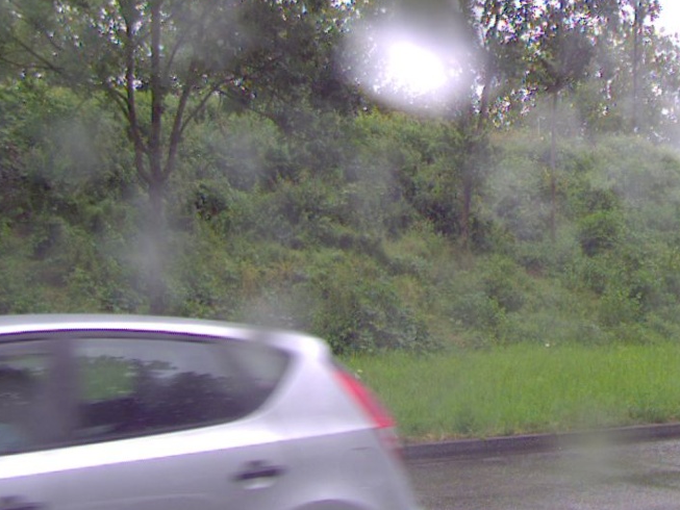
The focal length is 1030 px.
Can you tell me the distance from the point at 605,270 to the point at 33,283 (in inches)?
497

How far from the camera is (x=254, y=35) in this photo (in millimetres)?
11551

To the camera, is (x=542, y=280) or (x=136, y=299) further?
(x=542, y=280)

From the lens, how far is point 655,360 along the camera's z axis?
52.9 ft

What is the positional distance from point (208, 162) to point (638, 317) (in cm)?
968

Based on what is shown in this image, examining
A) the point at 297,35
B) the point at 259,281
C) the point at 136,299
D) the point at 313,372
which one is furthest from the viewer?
the point at 259,281

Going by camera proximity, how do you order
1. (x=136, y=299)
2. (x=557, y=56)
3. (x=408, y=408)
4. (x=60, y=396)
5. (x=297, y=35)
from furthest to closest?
(x=557, y=56), (x=136, y=299), (x=297, y=35), (x=408, y=408), (x=60, y=396)

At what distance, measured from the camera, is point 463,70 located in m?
23.4

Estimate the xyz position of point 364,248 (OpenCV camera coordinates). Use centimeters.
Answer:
(56, -14, 2200)

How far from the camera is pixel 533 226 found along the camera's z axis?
26.3m

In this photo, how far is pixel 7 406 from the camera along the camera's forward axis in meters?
3.90

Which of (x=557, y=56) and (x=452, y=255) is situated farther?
(x=557, y=56)

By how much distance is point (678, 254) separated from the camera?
2570 centimetres

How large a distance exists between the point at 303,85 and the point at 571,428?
497cm

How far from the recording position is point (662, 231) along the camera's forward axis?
2818cm

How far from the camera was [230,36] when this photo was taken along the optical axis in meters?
13.3

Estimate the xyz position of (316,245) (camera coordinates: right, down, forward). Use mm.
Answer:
(-484, -183, 21105)

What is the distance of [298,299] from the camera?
18.4 m

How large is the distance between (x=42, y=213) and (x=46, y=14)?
821cm

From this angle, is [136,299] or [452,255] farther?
[452,255]

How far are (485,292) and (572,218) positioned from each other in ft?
24.9

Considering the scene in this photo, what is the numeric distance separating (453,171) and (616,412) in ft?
40.4

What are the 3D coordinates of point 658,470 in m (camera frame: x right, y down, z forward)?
(4.16, 2.70, 13.16)
